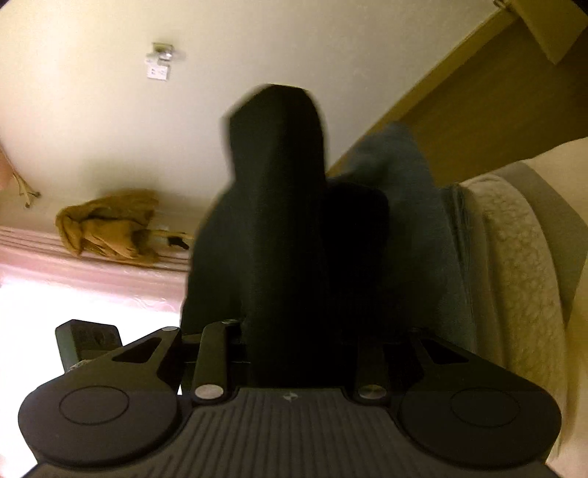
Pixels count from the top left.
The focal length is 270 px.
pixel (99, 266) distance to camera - 150.4 cm
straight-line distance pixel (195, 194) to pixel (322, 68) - 115.6 cm
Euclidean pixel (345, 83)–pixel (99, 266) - 178.0 cm
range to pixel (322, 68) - 94.8 cm
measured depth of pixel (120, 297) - 156.5 cm
